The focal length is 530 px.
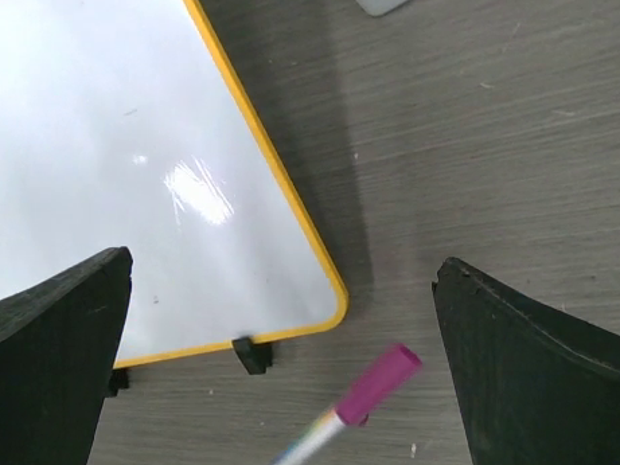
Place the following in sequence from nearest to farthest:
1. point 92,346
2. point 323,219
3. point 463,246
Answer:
point 92,346
point 463,246
point 323,219

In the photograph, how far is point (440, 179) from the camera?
13.35 inches

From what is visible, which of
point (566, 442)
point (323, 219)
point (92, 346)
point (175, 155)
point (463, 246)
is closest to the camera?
point (566, 442)

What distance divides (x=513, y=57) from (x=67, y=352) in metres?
0.31

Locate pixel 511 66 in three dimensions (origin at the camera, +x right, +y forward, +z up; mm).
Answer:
(124, 322, 102)

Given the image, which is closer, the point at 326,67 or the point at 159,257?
the point at 159,257

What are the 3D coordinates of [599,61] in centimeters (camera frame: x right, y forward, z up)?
(16.6, 30.1, 9.9)

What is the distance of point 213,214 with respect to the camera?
318 mm

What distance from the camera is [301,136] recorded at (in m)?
0.39

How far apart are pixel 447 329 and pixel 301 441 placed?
12.9cm

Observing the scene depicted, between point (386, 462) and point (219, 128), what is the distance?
23.4 centimetres

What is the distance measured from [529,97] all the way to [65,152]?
11.42 inches

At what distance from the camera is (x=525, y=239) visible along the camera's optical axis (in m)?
0.32

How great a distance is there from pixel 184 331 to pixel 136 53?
194 mm

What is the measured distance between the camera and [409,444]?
1.113ft

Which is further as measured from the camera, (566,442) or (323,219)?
(323,219)

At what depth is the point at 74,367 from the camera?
113 millimetres

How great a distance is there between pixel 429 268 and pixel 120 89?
0.710 ft

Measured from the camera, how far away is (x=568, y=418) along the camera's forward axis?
0.08 metres

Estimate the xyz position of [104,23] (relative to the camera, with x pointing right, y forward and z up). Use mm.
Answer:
(-111, 272, 112)

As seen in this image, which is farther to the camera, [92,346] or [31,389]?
[92,346]

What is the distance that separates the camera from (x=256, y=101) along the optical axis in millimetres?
406

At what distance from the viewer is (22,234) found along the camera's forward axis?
0.38m
